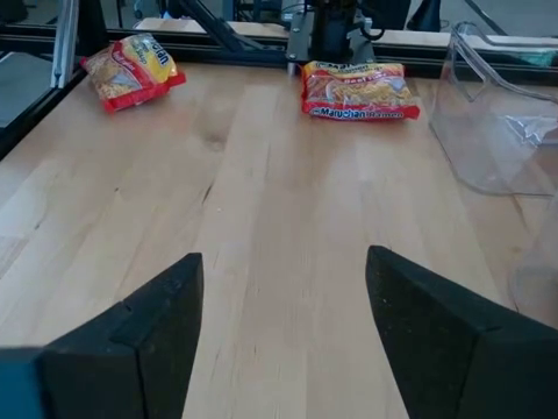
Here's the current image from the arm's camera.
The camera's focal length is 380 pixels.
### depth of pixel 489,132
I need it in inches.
18.0 inches

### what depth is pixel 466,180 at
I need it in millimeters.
388 millimeters

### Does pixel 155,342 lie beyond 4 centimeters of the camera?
Yes

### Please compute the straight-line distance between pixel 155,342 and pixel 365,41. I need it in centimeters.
59.3 centimeters

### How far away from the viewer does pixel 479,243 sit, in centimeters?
33.0 centimeters

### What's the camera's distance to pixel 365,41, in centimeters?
56.7 centimeters

